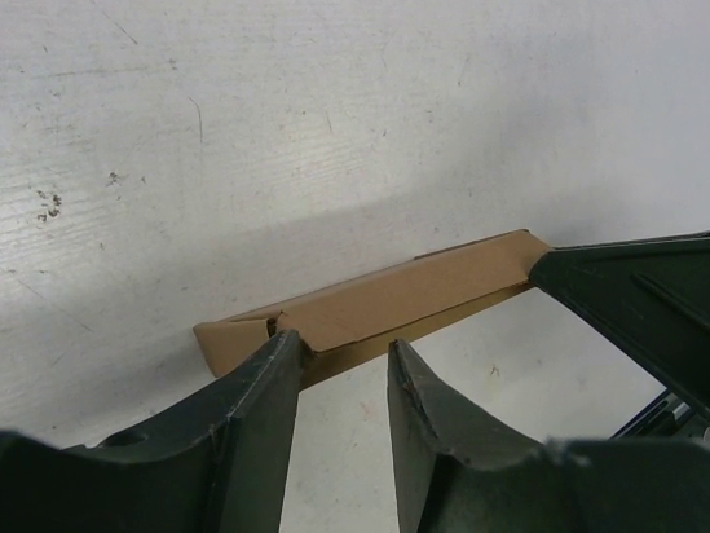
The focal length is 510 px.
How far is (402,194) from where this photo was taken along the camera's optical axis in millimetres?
292

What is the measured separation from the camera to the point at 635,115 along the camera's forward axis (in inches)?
17.04

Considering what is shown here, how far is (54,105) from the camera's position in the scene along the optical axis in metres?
0.20

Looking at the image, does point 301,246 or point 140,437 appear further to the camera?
point 301,246

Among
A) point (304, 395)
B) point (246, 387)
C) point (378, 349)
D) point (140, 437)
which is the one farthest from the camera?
point (304, 395)

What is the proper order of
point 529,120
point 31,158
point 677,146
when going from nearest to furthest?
1. point 31,158
2. point 529,120
3. point 677,146

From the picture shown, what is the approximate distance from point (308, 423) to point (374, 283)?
10.8cm

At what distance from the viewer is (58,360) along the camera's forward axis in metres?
0.20

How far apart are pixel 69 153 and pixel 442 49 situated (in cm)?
21.8

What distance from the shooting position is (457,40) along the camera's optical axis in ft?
1.05

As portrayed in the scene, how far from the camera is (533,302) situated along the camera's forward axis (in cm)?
35.1

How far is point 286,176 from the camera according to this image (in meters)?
0.25

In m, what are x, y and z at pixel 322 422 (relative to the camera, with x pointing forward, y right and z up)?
(0.259, -0.017, -0.080)

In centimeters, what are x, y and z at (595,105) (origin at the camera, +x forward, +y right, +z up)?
(40.1, 18.9, 12.6)

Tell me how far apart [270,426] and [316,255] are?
16.2 centimetres

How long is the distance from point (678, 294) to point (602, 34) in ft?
1.04

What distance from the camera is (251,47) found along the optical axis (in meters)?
0.25

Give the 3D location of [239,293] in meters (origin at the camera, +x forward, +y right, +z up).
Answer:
(0.238, -0.054, -0.013)

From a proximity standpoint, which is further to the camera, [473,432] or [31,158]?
[31,158]

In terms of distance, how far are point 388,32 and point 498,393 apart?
0.759 ft

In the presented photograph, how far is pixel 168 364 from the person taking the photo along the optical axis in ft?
0.72

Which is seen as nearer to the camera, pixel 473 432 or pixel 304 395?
pixel 473 432
